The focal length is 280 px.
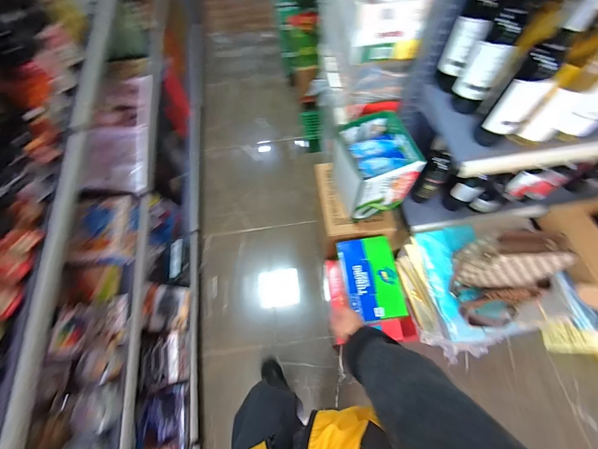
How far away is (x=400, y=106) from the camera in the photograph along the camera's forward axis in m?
0.798

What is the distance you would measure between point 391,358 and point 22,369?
67.1cm

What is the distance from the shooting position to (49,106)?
0.690m

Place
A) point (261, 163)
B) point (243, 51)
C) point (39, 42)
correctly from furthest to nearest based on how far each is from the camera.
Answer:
point (243, 51), point (261, 163), point (39, 42)

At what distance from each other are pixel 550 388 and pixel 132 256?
2374mm

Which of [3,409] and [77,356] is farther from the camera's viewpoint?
[77,356]

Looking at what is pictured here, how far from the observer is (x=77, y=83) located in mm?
793

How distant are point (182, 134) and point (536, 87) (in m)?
1.526

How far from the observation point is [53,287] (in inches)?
23.42

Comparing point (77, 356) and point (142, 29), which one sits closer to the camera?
point (77, 356)

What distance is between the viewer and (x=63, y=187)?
0.670 m

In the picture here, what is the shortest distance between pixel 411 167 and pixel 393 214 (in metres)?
0.283

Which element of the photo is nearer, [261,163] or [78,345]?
[78,345]

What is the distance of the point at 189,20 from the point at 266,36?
621mm

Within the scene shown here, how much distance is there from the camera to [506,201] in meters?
0.894

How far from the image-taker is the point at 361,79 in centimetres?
77.3

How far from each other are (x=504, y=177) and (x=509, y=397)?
1106mm

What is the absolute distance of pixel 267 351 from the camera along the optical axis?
1.234 metres

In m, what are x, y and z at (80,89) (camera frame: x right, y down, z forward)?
(-0.613, -0.380, 0.786)

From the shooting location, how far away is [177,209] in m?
1.417

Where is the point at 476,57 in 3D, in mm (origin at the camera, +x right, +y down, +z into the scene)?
(361, -340, 570)

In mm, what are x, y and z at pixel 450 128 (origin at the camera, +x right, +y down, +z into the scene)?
(368, -232, 679)

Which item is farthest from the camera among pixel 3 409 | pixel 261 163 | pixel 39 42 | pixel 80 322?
pixel 261 163
